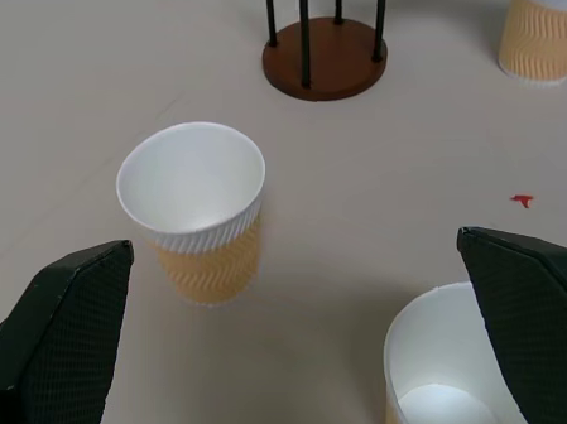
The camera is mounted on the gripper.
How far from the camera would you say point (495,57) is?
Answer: 0.399 m
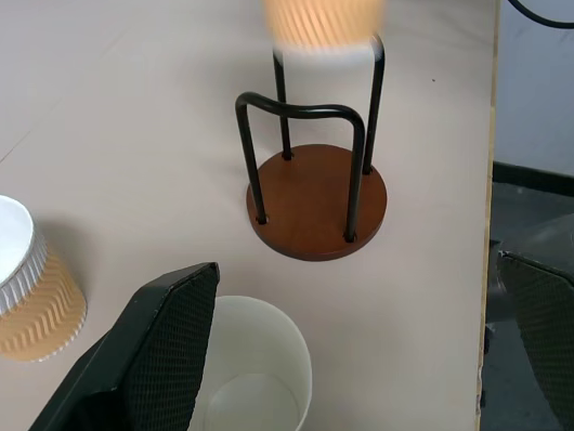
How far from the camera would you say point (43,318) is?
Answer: 0.223 m
